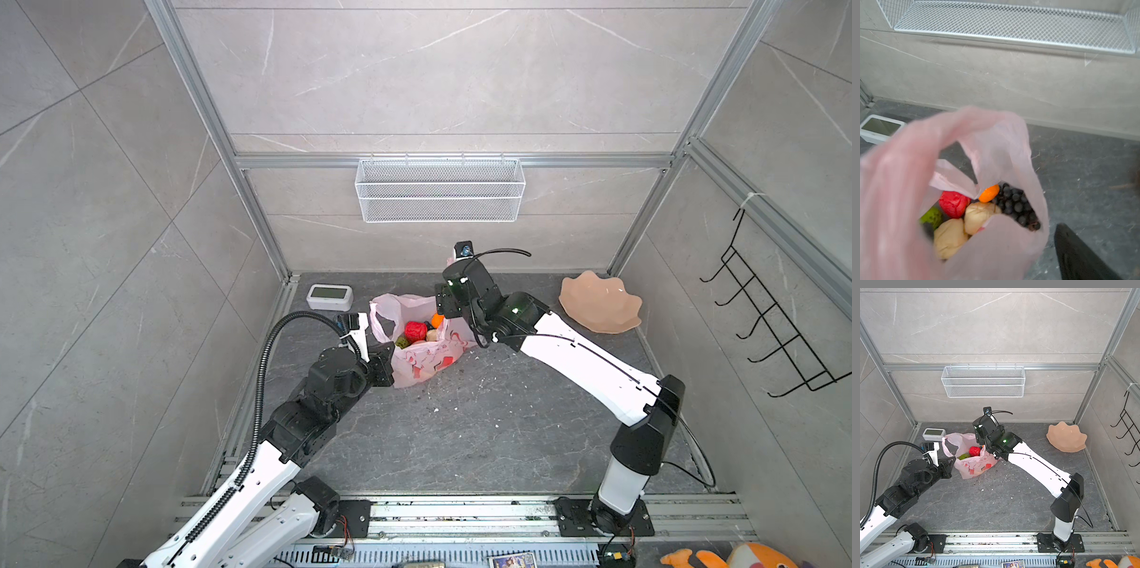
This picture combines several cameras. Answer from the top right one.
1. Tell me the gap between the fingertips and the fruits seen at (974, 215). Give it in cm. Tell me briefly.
Around 26.6 cm to the fruits seen at (974, 215).
